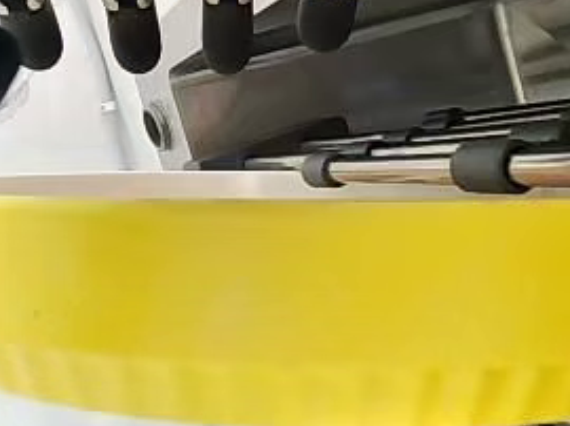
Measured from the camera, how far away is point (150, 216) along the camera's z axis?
0.107 metres

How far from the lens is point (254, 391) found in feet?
0.349

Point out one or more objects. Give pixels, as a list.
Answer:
- plate [366,308]

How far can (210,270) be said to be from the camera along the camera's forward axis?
0.343 ft

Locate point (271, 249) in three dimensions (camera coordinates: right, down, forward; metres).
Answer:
(-0.002, 0.006, 0.102)

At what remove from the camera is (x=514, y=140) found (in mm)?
156

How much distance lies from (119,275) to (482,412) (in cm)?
6.0

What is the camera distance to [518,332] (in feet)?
0.350

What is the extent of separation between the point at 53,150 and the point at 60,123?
2.0 centimetres

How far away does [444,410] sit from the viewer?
0.353 feet

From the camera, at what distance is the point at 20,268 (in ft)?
0.388

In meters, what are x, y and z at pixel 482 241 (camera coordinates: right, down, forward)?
(0.029, 0.004, 0.104)

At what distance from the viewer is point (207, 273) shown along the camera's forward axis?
104 mm
